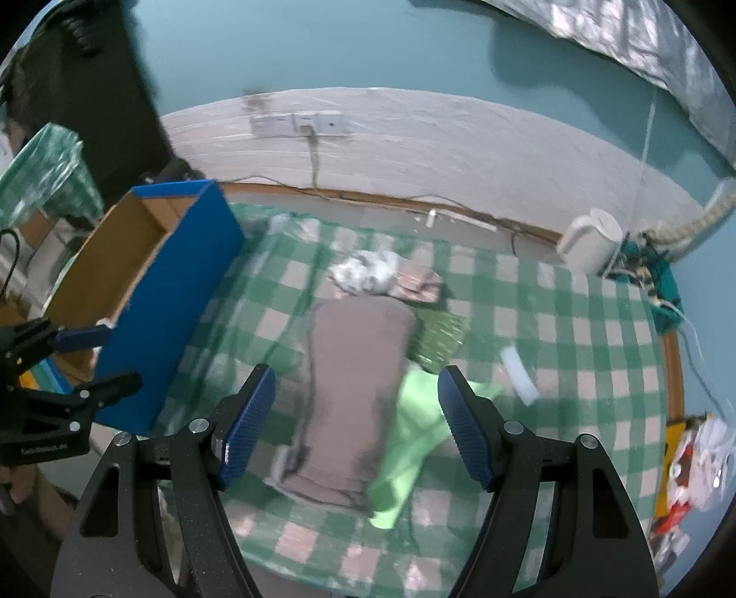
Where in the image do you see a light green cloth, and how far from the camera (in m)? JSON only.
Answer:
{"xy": [409, 442], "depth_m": 0.222}

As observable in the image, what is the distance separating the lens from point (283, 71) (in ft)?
1.976

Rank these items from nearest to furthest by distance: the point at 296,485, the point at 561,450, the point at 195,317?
the point at 561,450 → the point at 296,485 → the point at 195,317

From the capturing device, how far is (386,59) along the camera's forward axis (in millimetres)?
518

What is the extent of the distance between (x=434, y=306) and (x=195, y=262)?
28.1 centimetres

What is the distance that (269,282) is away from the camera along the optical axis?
0.325m

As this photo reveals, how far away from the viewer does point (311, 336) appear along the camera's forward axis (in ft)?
0.910

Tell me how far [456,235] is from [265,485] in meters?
0.833

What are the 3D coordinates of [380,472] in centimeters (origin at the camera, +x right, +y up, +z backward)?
(2.1, -15.1, -21.3)

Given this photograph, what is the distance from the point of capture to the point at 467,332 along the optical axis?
0.967 ft

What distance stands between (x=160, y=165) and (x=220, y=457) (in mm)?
1336

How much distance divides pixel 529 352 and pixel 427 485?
0.183 m

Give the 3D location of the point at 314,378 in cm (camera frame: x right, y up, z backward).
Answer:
(-3.7, -7.2, -24.6)

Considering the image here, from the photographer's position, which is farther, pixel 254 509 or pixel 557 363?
pixel 557 363

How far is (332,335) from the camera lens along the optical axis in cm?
26.6

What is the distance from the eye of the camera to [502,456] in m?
0.063

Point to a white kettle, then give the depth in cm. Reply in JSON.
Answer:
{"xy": [593, 242], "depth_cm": 53.6}

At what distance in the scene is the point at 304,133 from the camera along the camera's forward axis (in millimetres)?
781

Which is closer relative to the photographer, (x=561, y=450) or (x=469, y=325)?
(x=561, y=450)
